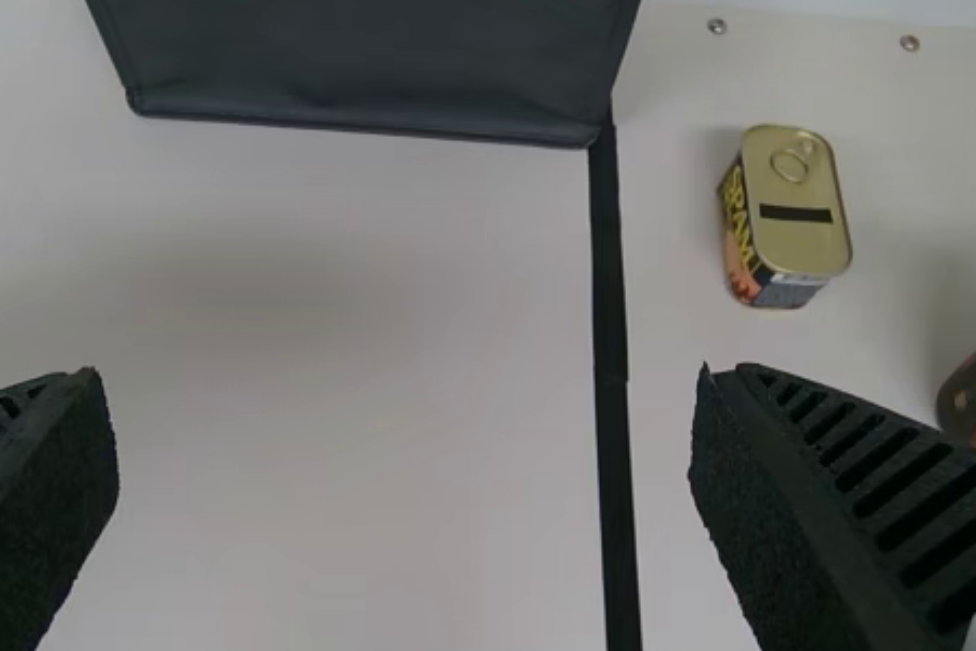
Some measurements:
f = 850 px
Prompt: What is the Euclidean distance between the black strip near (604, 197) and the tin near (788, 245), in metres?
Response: It's about 0.115 m.

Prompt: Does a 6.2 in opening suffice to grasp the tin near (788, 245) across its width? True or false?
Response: True.

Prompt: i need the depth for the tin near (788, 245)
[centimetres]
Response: It's 46.5 cm away.

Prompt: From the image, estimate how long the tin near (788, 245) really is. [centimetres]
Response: That's around 10.9 cm.

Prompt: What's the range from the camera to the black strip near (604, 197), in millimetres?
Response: Roughly 526 mm from the viewpoint.

